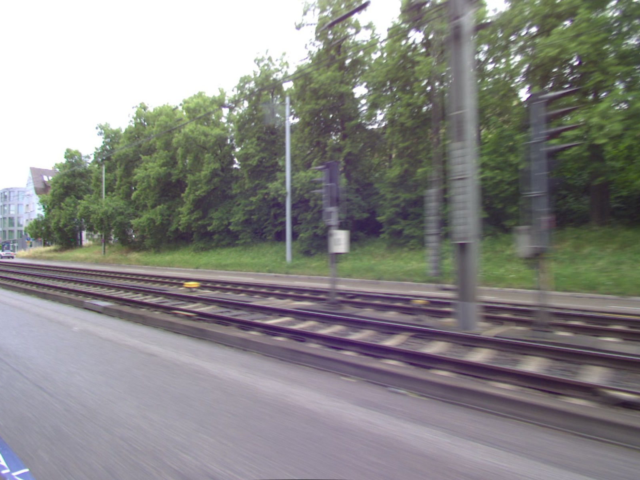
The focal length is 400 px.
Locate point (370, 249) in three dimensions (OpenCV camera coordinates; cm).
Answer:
(303, 56, 2421)

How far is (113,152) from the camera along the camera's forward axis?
48.5 m

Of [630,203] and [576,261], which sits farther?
[630,203]

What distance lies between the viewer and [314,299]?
35.1 feet

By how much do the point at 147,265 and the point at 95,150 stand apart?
21.8 metres

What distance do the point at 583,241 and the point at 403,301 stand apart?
12021 millimetres

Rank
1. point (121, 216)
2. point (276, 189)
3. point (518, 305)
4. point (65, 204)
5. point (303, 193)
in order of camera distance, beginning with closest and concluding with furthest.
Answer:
point (518, 305) → point (303, 193) → point (276, 189) → point (121, 216) → point (65, 204)

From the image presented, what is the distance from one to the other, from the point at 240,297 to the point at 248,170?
2099 centimetres

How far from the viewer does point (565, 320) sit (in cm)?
835

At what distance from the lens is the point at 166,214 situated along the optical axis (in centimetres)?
3728

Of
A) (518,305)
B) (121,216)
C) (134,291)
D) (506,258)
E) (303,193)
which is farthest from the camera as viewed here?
(121,216)

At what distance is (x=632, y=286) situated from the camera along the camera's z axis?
14.2m

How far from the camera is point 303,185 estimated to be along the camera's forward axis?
24.3 m

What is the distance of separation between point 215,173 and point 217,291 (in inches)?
848

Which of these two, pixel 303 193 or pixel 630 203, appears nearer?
pixel 303 193

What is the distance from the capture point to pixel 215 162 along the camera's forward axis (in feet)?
109

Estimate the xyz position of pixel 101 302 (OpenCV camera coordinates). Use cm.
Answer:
(-590, 164, 1056)

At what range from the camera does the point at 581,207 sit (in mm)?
30200

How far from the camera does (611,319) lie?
7946 millimetres

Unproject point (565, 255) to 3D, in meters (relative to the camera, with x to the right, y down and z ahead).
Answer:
(10.35, 0.61, 17.28)

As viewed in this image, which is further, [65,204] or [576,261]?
[65,204]

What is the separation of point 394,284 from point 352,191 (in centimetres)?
842

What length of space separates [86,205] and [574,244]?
4890cm
